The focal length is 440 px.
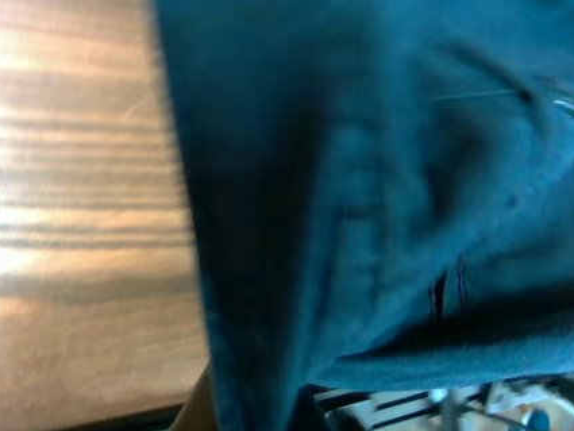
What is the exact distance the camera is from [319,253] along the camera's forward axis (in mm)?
243

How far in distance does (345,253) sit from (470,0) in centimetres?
16.2

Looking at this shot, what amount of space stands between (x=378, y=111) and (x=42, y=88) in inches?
6.77

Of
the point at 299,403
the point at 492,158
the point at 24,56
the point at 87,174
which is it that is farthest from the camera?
the point at 492,158

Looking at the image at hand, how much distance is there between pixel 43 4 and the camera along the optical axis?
0.177m

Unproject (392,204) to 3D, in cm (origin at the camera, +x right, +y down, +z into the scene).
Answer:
(6.0, -0.6, 25.7)

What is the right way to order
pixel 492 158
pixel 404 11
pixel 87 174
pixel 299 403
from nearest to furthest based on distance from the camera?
pixel 299 403, pixel 87 174, pixel 404 11, pixel 492 158

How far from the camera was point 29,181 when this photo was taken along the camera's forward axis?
19.8 cm

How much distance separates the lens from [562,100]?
28.6 cm

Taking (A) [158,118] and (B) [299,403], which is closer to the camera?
(B) [299,403]

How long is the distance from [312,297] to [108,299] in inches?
4.43

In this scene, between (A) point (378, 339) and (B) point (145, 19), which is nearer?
(B) point (145, 19)

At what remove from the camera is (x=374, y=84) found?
0.246m

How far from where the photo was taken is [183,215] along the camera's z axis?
9.40 inches

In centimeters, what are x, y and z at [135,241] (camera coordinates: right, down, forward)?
(-8.2, 1.4, 23.2)

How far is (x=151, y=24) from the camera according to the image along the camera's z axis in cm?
19.9

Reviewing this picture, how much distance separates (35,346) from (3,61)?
0.146 meters

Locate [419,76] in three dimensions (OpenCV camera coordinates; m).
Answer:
(0.075, -0.079, 0.254)

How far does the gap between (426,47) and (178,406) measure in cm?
26.8

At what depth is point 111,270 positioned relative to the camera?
231 millimetres

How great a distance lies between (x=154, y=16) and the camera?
0.199 meters

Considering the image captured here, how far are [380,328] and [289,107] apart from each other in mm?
136

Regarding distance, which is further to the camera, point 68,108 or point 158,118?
point 158,118
